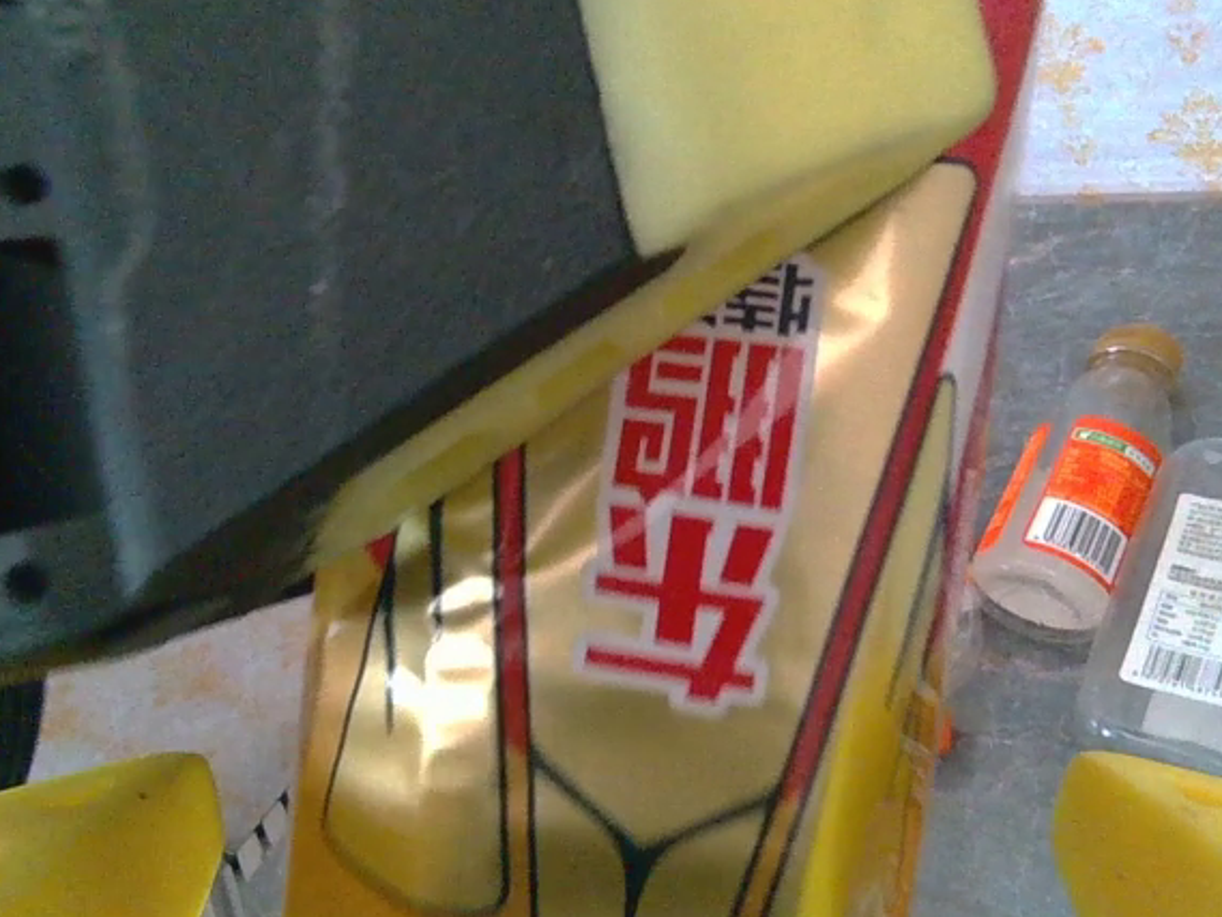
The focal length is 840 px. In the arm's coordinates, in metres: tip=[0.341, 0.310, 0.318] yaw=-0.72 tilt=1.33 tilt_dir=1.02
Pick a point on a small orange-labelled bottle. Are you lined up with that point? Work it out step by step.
Small orange-labelled bottle: pixel (1074, 495)
Spot straight below the gripper: (637, 791)
Error right in the image ~ 0.067 m
Error up in the image ~ 0.206 m
Image right, in the arm's axes = (cos(yaw), sin(yaw)) = (cos(-0.72), sin(-0.72)) = (0.752, -0.659)
Image up, in the arm's axes = (-sin(yaw), cos(yaw)) = (0.659, 0.752)
Move = error right * image right + error up * image up = 0.067 * (0.752, -0.659) + 0.206 * (0.659, 0.752) = (0.186, 0.111) m
Goal = tip + move = (0.341, 0.310) + (0.186, 0.111) = (0.527, 0.421) m
Distance to move = sqrt(0.186**2 + 0.111**2) = 0.217 m
Lined up (within 0.02 m)? 0.217 >= 0.02, so no
